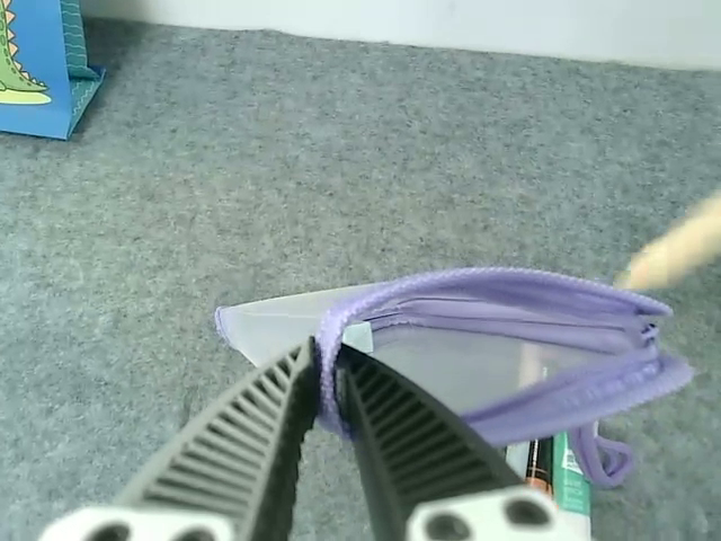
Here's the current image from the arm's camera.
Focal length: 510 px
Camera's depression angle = 61 deg
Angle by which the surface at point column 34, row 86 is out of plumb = 37 deg
